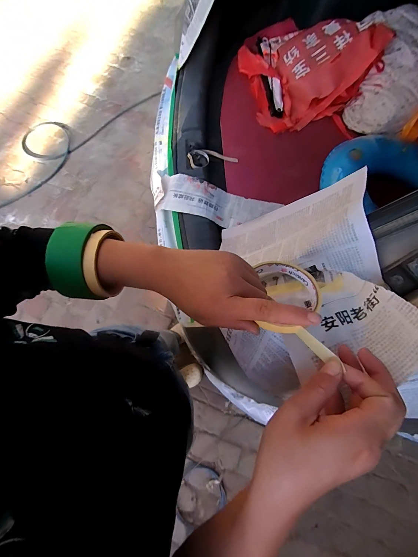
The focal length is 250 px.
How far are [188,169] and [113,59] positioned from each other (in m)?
1.903

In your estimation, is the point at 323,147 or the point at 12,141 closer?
the point at 323,147

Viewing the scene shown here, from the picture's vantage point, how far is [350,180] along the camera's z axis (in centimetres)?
35.9

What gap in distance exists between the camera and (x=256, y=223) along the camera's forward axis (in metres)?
0.483

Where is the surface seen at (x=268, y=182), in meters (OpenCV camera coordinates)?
(0.221, -0.360, 0.945)

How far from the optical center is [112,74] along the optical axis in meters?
2.008

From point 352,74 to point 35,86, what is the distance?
225.3cm

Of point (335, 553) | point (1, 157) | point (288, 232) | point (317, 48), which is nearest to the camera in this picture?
point (288, 232)

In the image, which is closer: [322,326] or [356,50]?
[322,326]

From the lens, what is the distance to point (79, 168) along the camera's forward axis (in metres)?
1.799

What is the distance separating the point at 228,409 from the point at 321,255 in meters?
1.199

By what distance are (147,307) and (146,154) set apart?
1113 mm

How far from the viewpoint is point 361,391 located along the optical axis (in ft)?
0.679

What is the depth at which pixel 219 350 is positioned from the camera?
58.7 cm

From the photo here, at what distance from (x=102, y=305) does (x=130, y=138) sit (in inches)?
48.51

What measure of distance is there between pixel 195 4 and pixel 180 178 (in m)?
0.636

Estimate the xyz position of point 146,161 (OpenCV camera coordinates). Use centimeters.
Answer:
(-45.0, -84.0, 181.0)

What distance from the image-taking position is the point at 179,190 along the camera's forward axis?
84.9cm

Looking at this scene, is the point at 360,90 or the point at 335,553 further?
the point at 335,553

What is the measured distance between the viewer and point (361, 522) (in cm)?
121.7

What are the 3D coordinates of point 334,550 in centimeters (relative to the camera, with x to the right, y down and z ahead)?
(58.7, 127.8, 118.6)

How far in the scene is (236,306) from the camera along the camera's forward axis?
0.231 m

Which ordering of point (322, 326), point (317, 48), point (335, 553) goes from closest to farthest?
point (322, 326), point (317, 48), point (335, 553)
